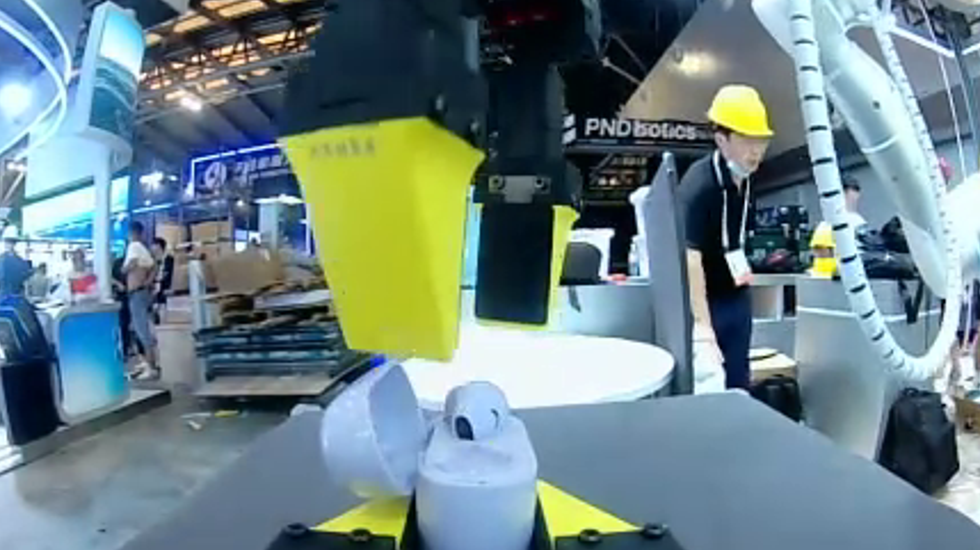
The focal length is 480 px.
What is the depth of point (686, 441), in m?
0.488
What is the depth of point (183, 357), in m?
3.088
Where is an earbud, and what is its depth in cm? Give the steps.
Pixel: (476, 409)
Edge pixels: (444, 410), (508, 410)
Span in the image = 508 - 444 = 64 px
Actual span ≈ 1.4 cm
Distance = focal length × actual span / span in the image = 480 × 1.4 / 64 = 10.5 cm
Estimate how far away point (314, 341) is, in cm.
286.2
